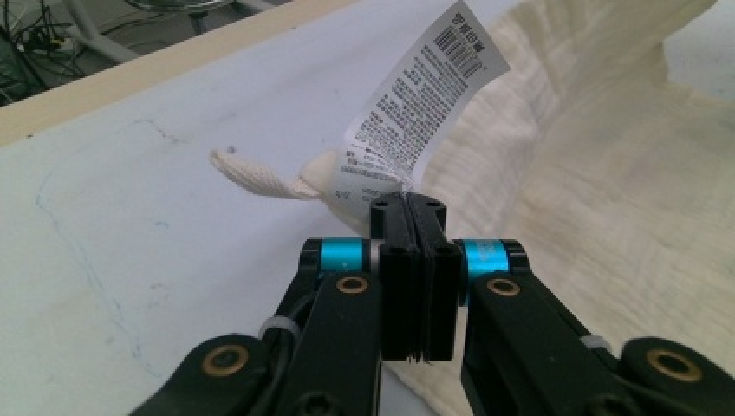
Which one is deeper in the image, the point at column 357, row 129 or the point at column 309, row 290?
the point at column 357, row 129

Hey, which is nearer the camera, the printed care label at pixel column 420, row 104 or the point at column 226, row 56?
the printed care label at pixel column 420, row 104

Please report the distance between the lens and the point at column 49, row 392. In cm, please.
about 14.0 cm

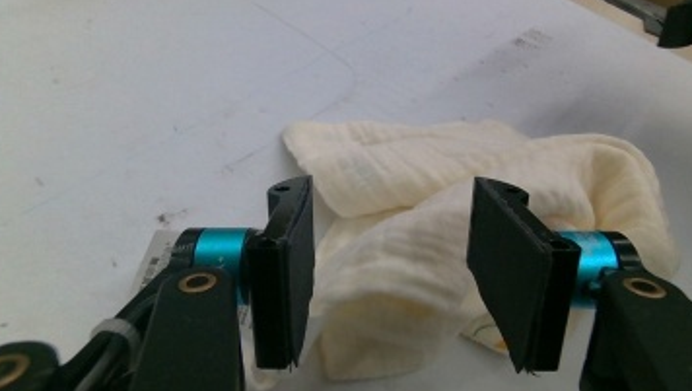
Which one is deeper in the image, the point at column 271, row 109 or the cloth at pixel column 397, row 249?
the point at column 271, row 109

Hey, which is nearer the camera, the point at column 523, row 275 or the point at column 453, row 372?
the point at column 523, row 275

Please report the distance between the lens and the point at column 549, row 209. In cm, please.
about 13.6 cm

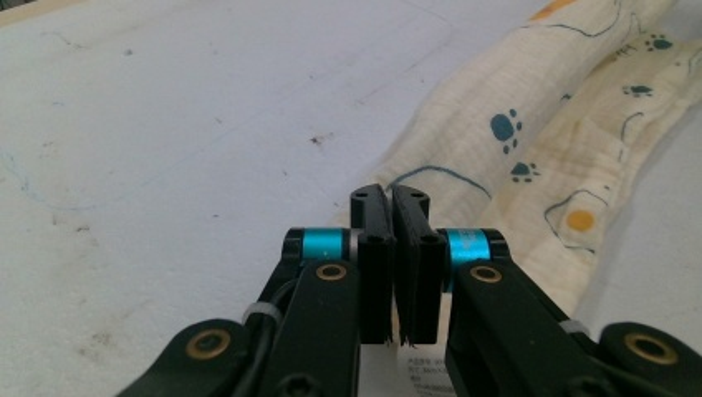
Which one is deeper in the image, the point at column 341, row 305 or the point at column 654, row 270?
the point at column 654, row 270

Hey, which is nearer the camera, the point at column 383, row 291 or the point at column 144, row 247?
the point at column 383, row 291

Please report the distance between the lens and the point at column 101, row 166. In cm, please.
about 18.0 cm

